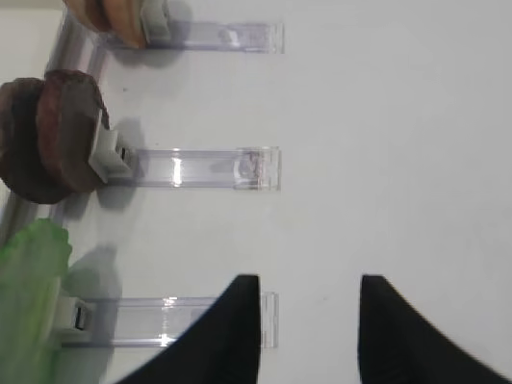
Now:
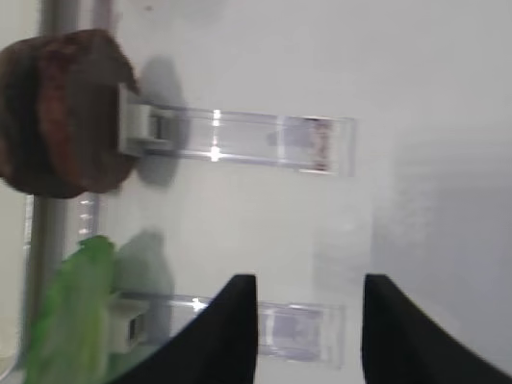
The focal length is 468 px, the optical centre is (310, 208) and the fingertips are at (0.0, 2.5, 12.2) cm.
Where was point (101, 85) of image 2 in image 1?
[85, 115]
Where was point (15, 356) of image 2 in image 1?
out of view
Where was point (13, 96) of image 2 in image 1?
[18, 105]
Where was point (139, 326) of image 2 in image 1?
[84, 321]
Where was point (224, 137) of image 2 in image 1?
[176, 169]
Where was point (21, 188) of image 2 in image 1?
[6, 175]
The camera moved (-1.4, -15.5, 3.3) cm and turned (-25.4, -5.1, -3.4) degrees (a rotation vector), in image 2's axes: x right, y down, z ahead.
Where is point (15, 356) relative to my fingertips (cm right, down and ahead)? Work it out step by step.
Match in image 1: out of view, so can't triangulate
Depth: about 30.2 cm
Right of the camera: about -18.8 cm
Down from the camera: about 9.4 cm
From the fingertips = (right, down, depth) - fingertips = (-18.8, 9.4, 30.2) - (0.0, 2.5, 12.2) = (-18.8, 6.9, 18.0) cm
Between the fingers? no
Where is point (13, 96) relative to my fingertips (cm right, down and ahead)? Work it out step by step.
Match in image 1: (18, 105)
Lens distortion: small
Without the rotation = (18, 105) rotated by (25.4, 5.1, 3.4) degrees = (28, -162)
Parallax in y = -162 - 96 = -258 px
Pixels from centre = -162 - 208 = -370 px
Depth = (focal length * move down - pixels from centre * move ahead) / parallax = (468 * (-15.5) - (-370) * 3.3) / (-258) = (-7254 - (-1221)) / (-258) = -6033 / (-258) = 23.4 cm
Right of the camera: about -14.7 cm
Down from the camera: about -5.5 cm
From the fingertips = (right, down, depth) - fingertips = (-14.7, -5.5, 23.4) - (0.0, 2.5, 12.2) = (-14.7, -8.0, 11.2) cm
Between the fingers? no
